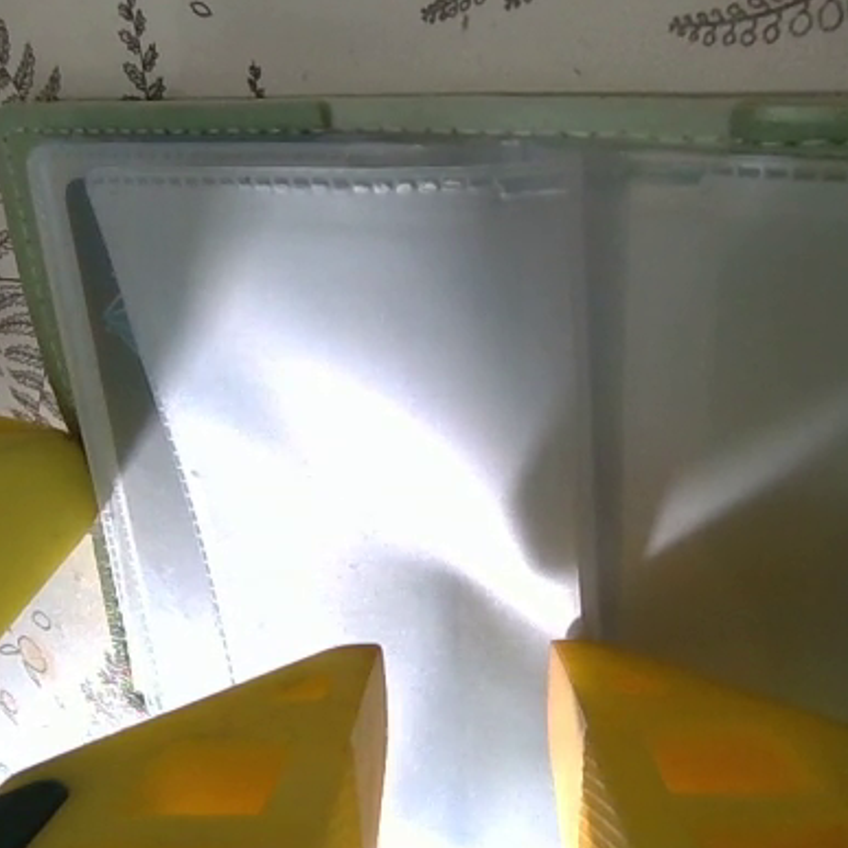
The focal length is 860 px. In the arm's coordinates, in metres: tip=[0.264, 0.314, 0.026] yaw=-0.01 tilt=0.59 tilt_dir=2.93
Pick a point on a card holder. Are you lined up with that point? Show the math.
Card holder: at (410, 121)
Where the gripper would land: (524, 625)
Gap right in the picture ≈ -0.014 m
Gap up in the picture ≈ 0.059 m
Picture right, in the arm's axes = (cos(yaw), sin(yaw)) = (cos(-0.01), sin(-0.01)) = (1.000, -0.010)
Picture up, in the arm's axes = (-sin(yaw), cos(yaw)) = (0.010, 1.000)
Move = gap right × picture right + gap up × picture up = -0.014 × (1.000, -0.010) + 0.059 × (0.010, 1.000) = (-0.013, 0.059) m
New position = tip + move = (0.264, 0.314) + (-0.013, 0.059) = (0.251, 0.373) m
Length of the move = √((-0.013)² + 0.059²) = 0.060 m
Lined up (within 0.02 m)? 0.060 ≥ 0.02, so no
